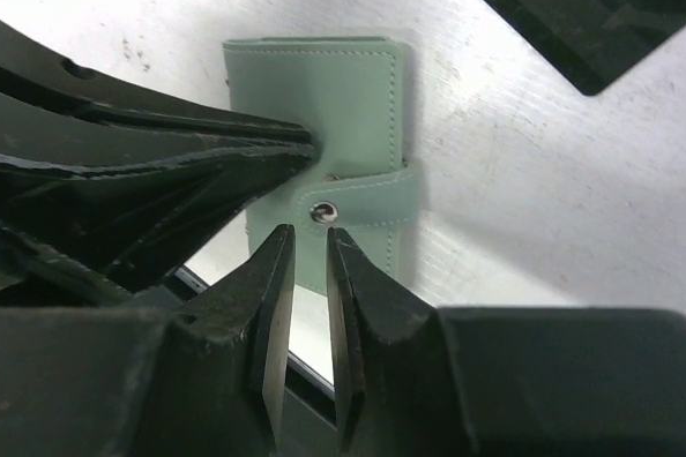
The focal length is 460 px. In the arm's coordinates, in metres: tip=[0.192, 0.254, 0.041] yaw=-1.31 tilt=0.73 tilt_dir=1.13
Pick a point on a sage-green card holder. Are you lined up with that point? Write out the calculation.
Sage-green card holder: at (337, 87)
Going straight down, the gripper lands at: (339, 213)
Gap right in the image ≈ -0.010 m
Gap up in the image ≈ 0.042 m
Image right, in the arm's axes = (cos(yaw), sin(yaw)) = (cos(-1.31), sin(-1.31)) = (0.258, -0.966)
Image up, in the arm's axes = (-sin(yaw), cos(yaw)) = (0.966, 0.258)
Move = gap right × image right + gap up × image up = -0.010 × (0.258, -0.966) + 0.042 × (0.966, 0.258) = (0.038, 0.020) m
New position = tip + move = (0.192, 0.254) + (0.038, 0.020) = (0.230, 0.274) m
Length of the move = √(0.038² + 0.020²) = 0.043 m
Lined up (within 0.02 m)? 0.043 ≥ 0.02, so no
